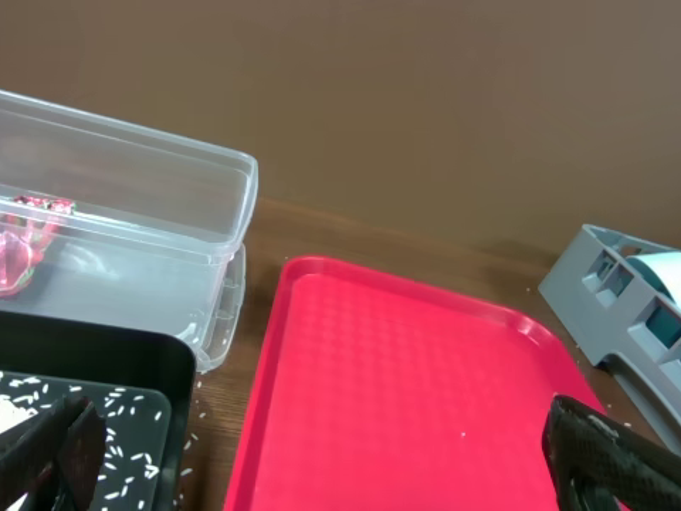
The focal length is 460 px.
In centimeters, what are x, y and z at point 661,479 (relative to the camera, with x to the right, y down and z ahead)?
(4.4, 3.1, 6.4)

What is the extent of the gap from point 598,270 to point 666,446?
0.650ft

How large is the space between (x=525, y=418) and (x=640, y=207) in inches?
17.39

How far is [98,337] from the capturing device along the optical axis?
27.5 centimetres

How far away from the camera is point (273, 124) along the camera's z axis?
0.570m

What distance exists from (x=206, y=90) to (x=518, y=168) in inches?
16.32

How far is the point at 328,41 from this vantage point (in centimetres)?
52.9

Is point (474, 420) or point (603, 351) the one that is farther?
point (603, 351)

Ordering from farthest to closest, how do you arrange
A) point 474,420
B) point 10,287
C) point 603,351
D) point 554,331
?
point 554,331
point 603,351
point 474,420
point 10,287

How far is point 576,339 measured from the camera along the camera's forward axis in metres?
0.532

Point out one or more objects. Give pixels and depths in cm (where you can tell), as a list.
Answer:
- black tray [172, 426]: 27.5 cm
- wrapper [19, 244]

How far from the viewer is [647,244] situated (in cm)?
60.7

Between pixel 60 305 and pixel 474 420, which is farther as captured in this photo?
pixel 474 420

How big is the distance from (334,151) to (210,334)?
1.065 ft

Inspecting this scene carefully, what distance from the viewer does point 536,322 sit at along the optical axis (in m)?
0.506

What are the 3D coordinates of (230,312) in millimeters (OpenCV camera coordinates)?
(-92, 48, 379)

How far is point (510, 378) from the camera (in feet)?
1.404

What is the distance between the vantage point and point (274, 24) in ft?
1.692
